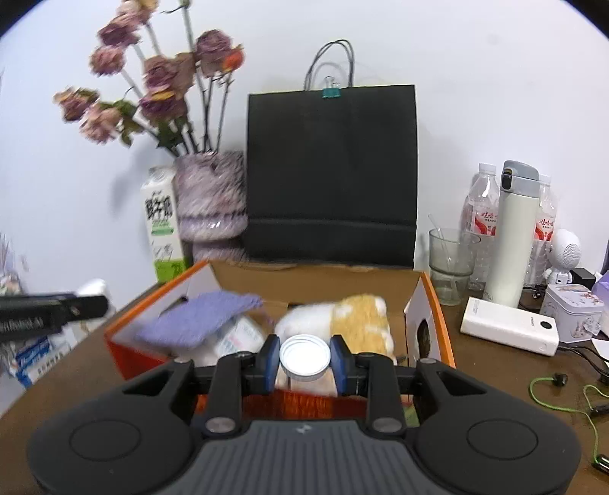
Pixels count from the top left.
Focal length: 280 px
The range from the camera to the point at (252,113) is 37 cm.
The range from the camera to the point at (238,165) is 44 cm.
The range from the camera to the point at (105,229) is 66 cm.
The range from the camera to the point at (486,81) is 34 cm.
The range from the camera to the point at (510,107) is 35 cm.
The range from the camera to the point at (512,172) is 28 cm.
